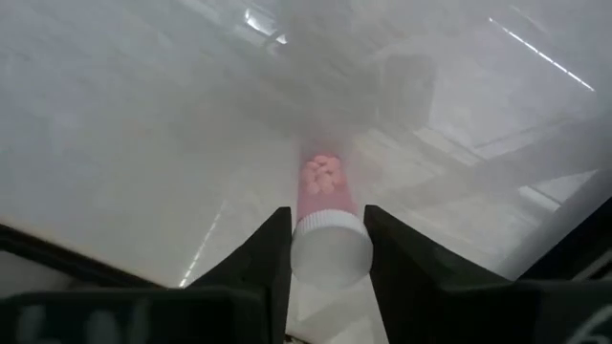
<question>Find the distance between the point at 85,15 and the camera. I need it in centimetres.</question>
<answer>approx. 13.2 cm</answer>
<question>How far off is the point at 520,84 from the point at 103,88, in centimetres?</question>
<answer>approx. 18.9 cm</answer>
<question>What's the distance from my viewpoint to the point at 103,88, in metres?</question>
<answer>approx. 0.145 m</answer>
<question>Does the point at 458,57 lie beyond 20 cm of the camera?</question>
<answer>no</answer>
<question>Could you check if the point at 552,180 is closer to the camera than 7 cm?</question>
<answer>no</answer>
